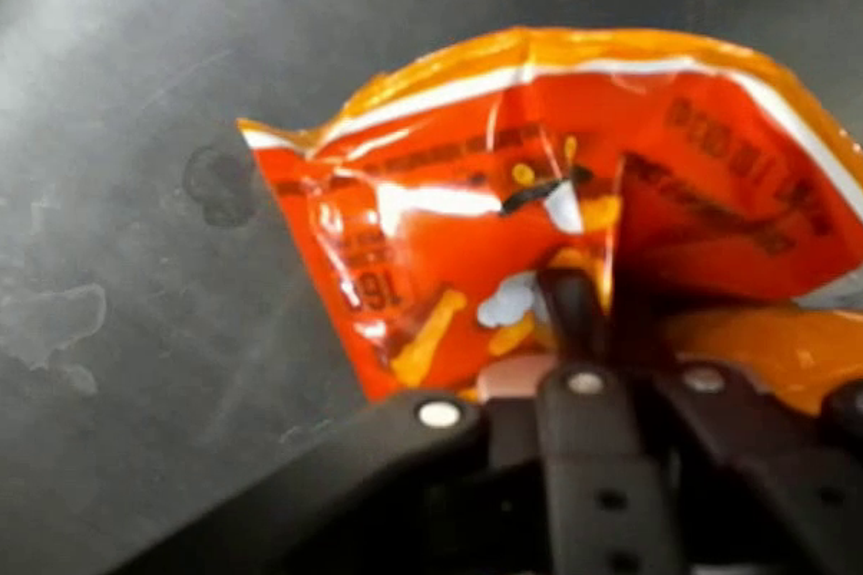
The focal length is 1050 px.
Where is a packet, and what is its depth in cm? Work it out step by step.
Pixel: (554, 144)
Opposite edges: (304, 258), (826, 114)
Apparent span = sqrt((826 - 304)^2 + (258 - 114)^2) = 541 px
Real span: about 8.1 cm
Distance = focal length * real span / apparent span = 1050 * 8.1 / 541 = 15.7 cm
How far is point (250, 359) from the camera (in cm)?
31.1
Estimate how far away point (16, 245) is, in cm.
29.0
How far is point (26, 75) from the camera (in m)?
0.27
